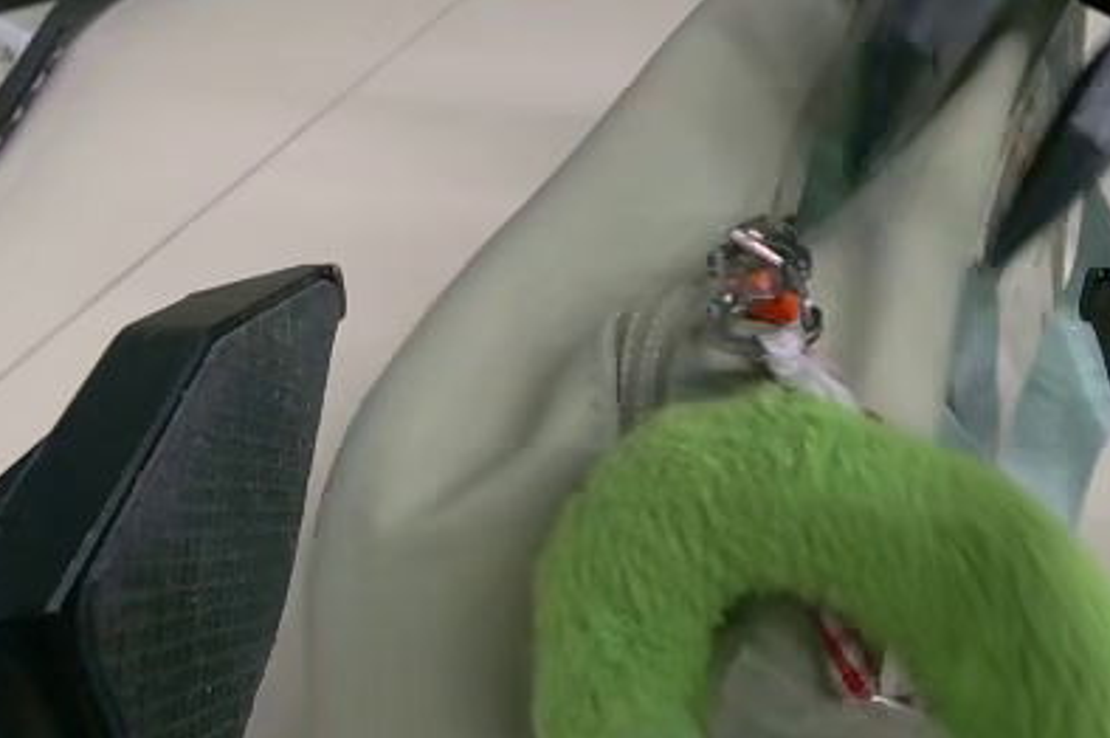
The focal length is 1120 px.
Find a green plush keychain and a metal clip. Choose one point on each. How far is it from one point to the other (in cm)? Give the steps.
Green plush keychain: at (776, 491), depth: about 10.9 cm
Metal clip: at (759, 266), depth: about 13.5 cm
Gap across the image: about 2.1 cm
Depth gap = 13.5 - 10.9 = 2.6 cm
Total distance = sqrt(gap across the image^2 + depth gap^2) = sqrt(2.1^2 + 2.6^2) = 3.3 cm
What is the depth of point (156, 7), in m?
0.589
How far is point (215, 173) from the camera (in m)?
0.454
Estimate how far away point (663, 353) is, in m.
0.140
